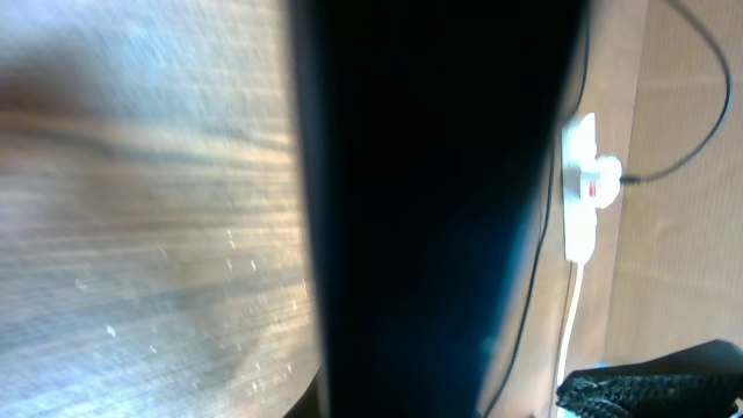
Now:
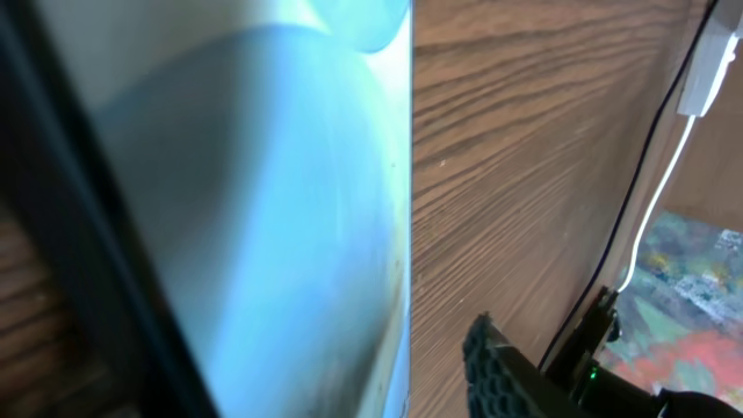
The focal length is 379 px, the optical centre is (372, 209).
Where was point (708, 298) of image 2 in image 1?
out of view
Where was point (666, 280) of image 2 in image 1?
out of view
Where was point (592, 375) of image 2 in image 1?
on the gripper
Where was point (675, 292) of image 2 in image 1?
out of view
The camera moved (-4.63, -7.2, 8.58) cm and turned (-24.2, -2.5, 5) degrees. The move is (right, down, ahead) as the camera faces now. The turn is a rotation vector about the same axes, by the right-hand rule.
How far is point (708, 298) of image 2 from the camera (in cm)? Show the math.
In image 1: out of view, so can't triangulate
Depth by eye: about 81.0 cm
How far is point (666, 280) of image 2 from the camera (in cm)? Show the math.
In image 1: out of view, so can't triangulate
Depth by eye: about 85.2 cm
